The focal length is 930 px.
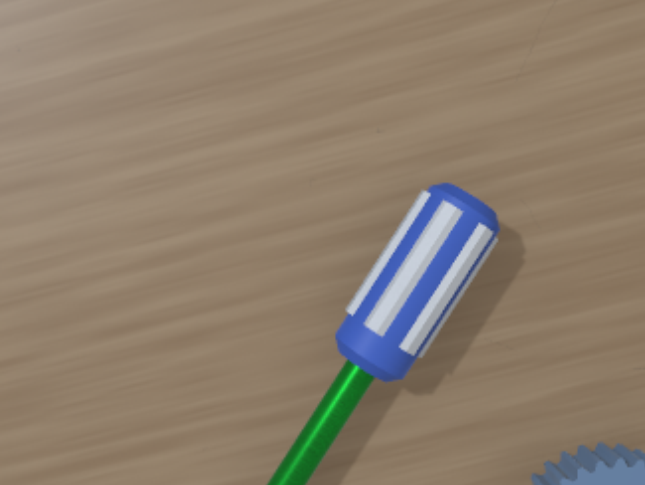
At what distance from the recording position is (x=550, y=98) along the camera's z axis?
0.253 m

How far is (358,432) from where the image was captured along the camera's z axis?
0.256 m

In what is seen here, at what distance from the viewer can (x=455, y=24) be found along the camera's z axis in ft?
0.829

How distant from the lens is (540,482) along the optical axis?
0.247 metres

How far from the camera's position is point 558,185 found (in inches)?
10.00

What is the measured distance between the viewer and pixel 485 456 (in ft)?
0.839

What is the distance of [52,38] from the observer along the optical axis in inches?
9.95

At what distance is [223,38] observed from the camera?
9.95 inches
